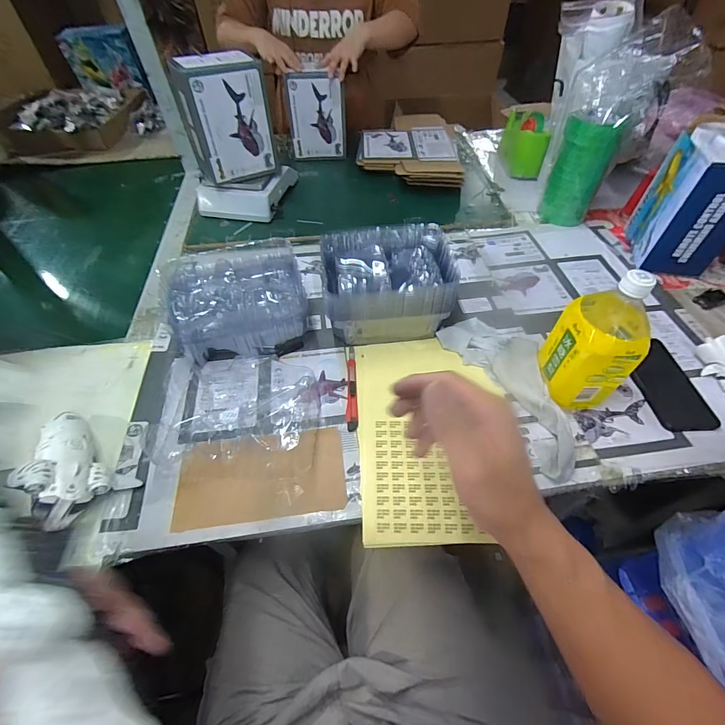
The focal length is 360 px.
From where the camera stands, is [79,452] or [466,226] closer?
[79,452]

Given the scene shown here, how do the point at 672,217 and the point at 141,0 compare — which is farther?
the point at 141,0

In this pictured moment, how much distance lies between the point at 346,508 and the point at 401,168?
826 millimetres

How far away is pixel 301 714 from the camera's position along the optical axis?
43.3 centimetres

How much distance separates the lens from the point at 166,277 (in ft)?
1.901

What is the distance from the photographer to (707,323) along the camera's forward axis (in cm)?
63.2

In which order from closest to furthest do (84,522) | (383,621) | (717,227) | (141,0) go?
(84,522) → (383,621) → (717,227) → (141,0)

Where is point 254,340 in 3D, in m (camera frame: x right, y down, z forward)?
(-0.170, -0.035, 0.572)

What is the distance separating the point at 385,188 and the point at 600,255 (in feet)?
1.688

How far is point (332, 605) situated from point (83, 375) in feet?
1.976

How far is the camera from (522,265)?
73.7 centimetres

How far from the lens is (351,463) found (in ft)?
1.560

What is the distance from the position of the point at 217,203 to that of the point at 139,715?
0.865 m

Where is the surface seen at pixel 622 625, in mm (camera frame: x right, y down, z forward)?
(183, 185, 255)

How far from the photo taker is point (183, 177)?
101.0 cm

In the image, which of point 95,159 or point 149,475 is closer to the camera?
point 149,475

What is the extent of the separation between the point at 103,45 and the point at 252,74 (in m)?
0.947

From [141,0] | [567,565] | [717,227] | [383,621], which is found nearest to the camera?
[567,565]

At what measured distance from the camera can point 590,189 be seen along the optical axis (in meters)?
0.775

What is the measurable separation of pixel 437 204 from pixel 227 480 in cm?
78.6

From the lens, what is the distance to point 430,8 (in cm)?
209.6

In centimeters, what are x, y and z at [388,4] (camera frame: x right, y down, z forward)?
(7.2, -99.4, 100.7)

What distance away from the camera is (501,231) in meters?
0.815
